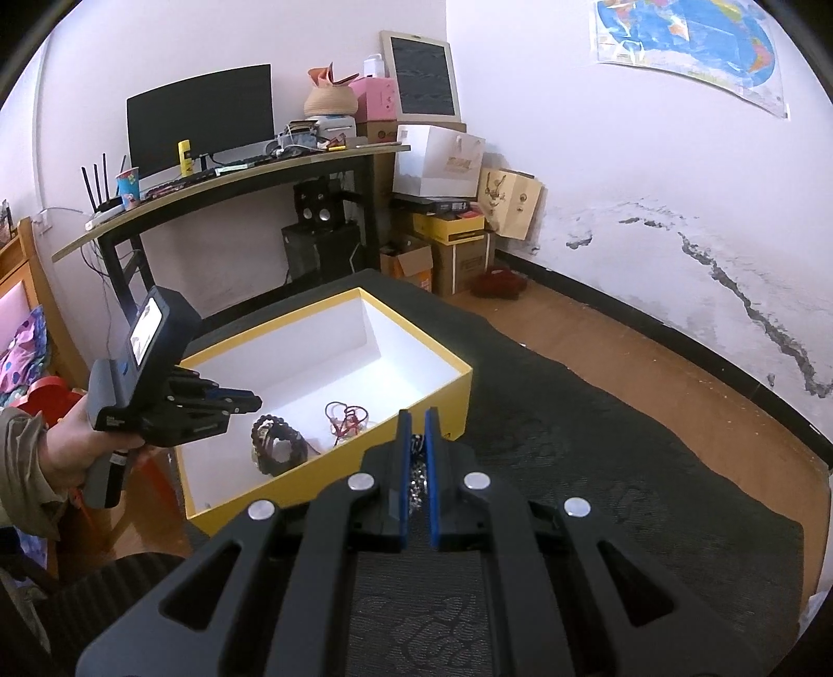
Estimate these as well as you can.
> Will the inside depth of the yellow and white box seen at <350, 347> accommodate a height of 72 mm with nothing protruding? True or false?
True.
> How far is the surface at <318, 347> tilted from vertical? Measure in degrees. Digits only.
0
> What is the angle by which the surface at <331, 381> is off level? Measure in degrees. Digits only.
3
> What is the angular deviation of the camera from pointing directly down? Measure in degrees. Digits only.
54
